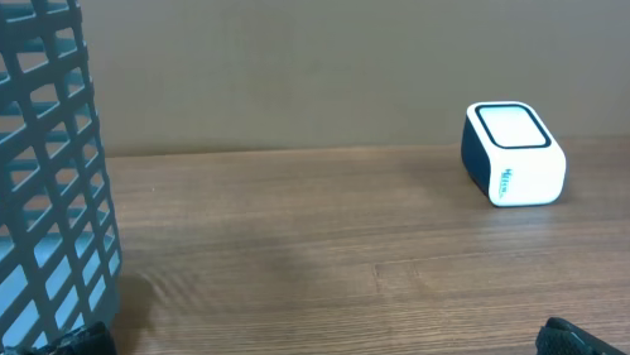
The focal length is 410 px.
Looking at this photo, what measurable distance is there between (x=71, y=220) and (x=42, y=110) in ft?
0.27

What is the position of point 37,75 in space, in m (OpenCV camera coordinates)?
(-0.145, -0.053, 0.221)

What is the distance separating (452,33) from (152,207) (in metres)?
0.45

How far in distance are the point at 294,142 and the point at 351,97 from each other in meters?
0.11

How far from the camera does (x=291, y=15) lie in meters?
0.55

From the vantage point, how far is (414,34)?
565 mm

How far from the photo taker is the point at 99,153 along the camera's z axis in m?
0.30

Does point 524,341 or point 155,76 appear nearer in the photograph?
point 524,341

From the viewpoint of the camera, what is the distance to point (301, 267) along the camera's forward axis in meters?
0.38

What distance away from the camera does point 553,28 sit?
1.858 ft

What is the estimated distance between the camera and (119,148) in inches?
24.88

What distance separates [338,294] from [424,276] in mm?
81

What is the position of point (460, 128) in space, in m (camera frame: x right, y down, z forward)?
(0.225, -0.076, 0.630)

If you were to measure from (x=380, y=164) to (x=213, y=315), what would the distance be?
32.4 centimetres

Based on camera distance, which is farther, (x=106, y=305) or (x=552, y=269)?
(x=552, y=269)

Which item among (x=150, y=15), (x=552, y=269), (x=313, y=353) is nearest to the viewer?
(x=313, y=353)

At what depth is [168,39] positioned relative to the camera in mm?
561

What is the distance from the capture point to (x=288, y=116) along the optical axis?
614 mm

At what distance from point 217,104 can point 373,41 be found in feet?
0.78

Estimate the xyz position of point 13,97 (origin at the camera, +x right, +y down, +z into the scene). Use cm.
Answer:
(-14.3, -3.7, 19.9)

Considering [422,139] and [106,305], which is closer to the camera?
[106,305]

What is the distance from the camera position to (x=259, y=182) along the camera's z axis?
0.53 meters

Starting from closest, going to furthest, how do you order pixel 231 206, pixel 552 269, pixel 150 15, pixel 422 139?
1. pixel 552 269
2. pixel 231 206
3. pixel 150 15
4. pixel 422 139
